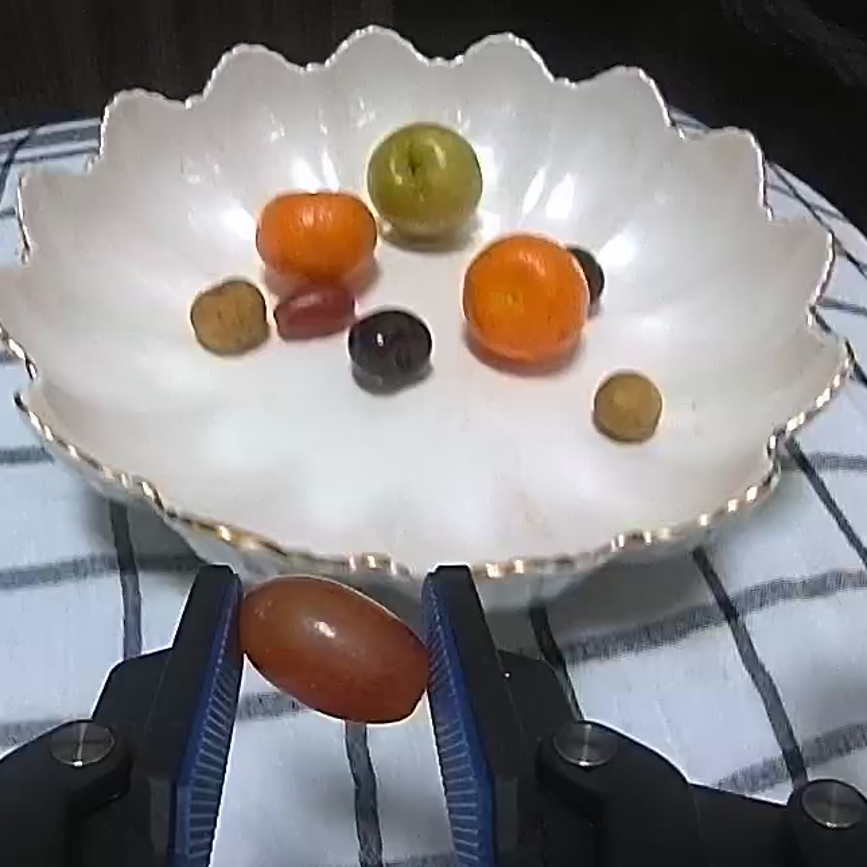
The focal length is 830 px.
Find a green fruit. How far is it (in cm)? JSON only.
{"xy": [424, 177], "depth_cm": 32.3}
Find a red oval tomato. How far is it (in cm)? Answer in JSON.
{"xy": [333, 650], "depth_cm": 10.9}
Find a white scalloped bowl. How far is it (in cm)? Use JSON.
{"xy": [125, 271], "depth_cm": 31.0}
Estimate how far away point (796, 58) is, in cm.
47.7
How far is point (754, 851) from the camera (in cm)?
6.5
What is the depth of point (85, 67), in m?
0.645
